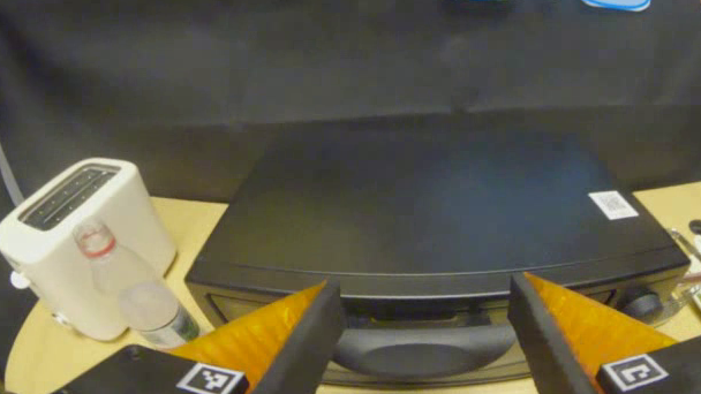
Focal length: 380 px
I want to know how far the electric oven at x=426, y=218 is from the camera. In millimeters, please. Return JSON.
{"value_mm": 258}
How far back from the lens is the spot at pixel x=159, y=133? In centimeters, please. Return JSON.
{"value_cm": 56.7}
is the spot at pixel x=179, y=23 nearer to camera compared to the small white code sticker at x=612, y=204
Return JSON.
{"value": false}
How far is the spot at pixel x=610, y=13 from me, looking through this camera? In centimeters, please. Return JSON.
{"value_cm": 37.7}
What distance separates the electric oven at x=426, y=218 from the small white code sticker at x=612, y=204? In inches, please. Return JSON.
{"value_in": 5.9}
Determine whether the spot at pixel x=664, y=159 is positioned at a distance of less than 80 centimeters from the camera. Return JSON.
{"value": true}
